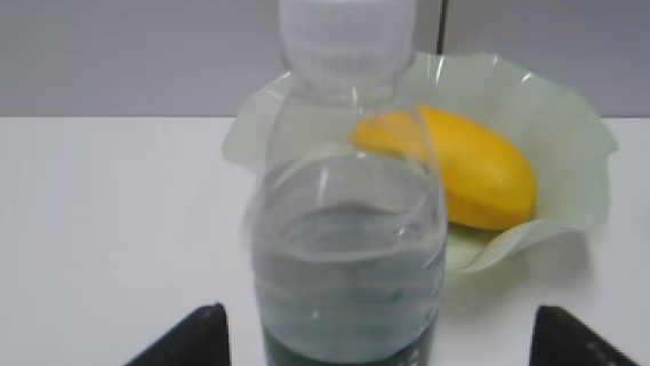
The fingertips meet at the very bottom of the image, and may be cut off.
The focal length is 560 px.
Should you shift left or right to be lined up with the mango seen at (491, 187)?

Right.

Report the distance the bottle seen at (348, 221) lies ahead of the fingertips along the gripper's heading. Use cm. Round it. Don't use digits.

Three centimetres.

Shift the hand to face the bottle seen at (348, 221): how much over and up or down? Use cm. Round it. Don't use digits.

One centimetre left / two centimetres up.

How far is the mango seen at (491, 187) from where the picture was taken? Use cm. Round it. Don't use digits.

Twenty-nine centimetres.

